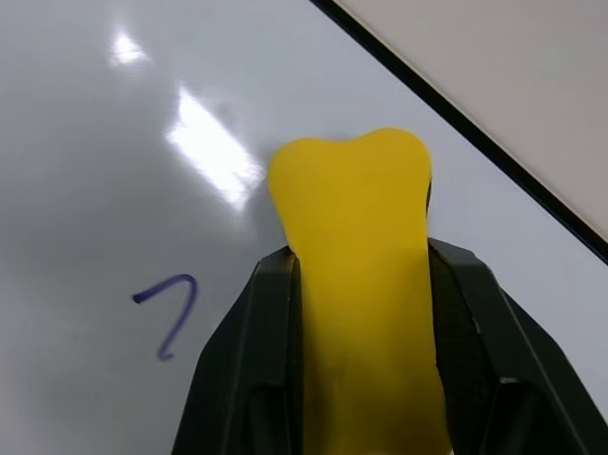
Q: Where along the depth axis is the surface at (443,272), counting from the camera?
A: 8.1 cm
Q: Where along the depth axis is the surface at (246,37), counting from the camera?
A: 12.7 cm
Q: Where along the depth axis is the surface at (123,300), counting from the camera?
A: 11.6 cm
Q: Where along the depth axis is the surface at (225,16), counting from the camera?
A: 12.7 cm
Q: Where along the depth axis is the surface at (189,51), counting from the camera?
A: 12.7 cm
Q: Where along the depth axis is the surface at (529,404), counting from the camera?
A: 6.2 cm
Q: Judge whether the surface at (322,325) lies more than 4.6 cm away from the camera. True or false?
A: true
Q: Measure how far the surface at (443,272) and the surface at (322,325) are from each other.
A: 2.5 cm
